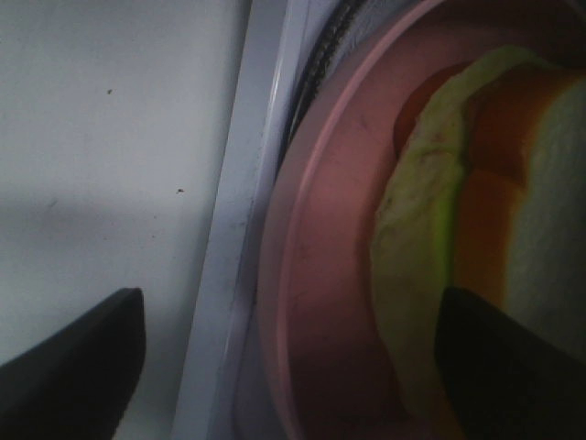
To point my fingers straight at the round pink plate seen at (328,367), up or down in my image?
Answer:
Down.
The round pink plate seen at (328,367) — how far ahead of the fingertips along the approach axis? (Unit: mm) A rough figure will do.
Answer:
40 mm.
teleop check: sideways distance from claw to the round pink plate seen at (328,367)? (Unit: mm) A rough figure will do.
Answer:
Right 14 mm.
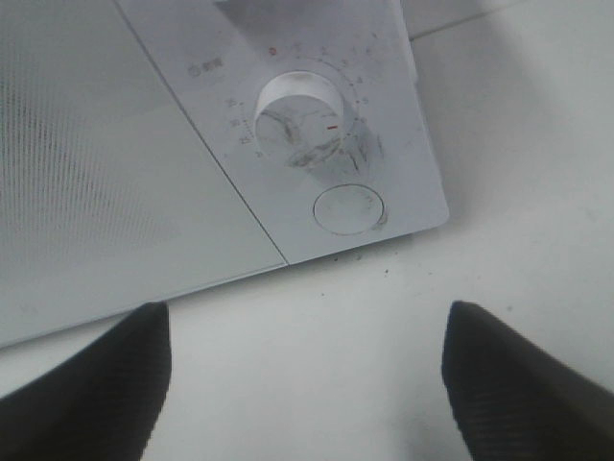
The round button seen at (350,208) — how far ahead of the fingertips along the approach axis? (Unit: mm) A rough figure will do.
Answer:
124 mm.
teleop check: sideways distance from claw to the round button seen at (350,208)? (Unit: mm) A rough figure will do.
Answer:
Right 24 mm.
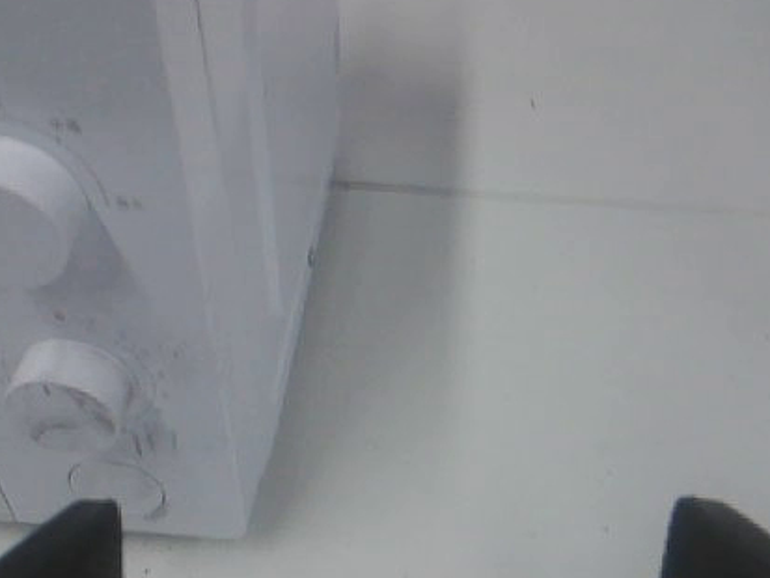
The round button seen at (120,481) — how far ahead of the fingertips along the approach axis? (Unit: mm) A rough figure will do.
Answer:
204 mm.
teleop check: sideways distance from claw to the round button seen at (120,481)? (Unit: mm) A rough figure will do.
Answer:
Left 98 mm.
